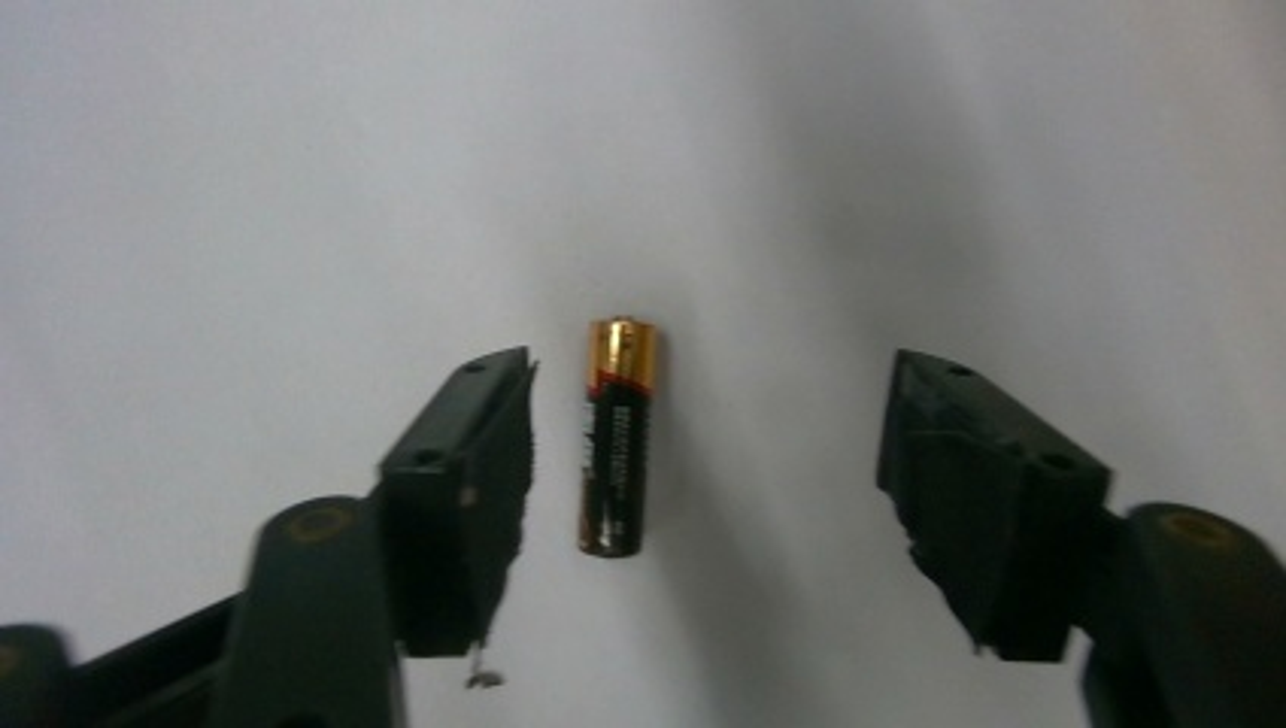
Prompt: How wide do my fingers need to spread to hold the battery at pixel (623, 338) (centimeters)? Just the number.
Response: 1.3

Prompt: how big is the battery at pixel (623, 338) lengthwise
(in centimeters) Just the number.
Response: 5.0

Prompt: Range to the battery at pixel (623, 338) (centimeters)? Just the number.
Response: 13.8

